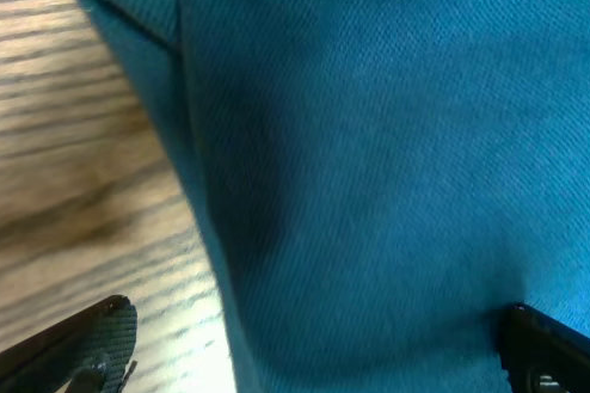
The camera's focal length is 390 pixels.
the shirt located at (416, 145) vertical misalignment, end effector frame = up by 4.1 cm
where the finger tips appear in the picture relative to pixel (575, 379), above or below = above
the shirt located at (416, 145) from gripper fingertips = 4.8 cm
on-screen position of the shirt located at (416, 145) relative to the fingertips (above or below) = above
